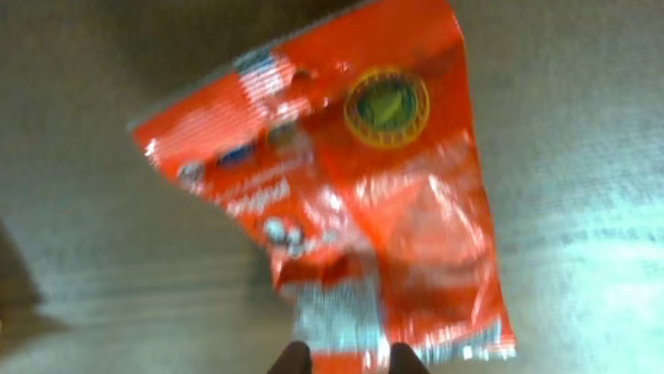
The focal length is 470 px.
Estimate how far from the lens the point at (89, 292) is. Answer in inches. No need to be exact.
10 in
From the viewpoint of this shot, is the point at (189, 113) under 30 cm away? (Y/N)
Y
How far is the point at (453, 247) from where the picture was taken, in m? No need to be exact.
0.15 m
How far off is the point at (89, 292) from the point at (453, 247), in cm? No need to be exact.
19 cm
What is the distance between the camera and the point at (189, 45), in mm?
182 mm
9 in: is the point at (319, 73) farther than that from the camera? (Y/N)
N
